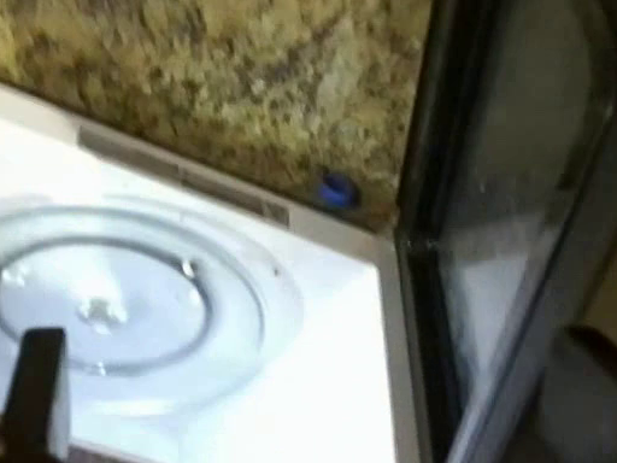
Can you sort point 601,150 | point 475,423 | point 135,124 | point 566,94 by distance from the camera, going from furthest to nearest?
point 135,124
point 475,423
point 566,94
point 601,150

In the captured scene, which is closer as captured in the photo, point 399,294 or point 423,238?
point 423,238

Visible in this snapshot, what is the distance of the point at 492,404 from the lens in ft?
1.241

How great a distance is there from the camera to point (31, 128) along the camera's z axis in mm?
556

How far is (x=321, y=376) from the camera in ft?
2.074

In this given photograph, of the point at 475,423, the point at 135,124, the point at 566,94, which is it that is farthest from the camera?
the point at 135,124

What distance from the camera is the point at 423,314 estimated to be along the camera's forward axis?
0.611 meters

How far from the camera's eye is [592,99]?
0.278 metres

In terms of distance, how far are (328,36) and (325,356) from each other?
22.3 cm

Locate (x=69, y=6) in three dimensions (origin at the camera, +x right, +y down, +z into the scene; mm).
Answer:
(-149, -141, 542)

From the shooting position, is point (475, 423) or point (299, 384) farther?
point (299, 384)

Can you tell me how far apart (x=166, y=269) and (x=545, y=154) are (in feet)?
1.225

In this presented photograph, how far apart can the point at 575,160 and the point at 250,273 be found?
0.374 meters

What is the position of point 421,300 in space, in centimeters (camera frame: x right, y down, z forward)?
(7.3, 4.7, 61.8)

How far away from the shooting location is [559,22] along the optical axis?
30.4cm

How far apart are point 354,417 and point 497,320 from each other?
0.212 metres

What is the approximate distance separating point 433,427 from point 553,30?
318mm

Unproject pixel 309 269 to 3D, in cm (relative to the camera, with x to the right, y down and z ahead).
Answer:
(-0.1, 2.8, 65.4)

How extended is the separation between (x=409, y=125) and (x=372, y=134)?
0.130 feet

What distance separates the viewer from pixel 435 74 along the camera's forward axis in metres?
0.442

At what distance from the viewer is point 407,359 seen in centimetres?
63.3

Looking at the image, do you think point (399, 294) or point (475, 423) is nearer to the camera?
point (475, 423)

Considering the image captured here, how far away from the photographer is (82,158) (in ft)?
1.864
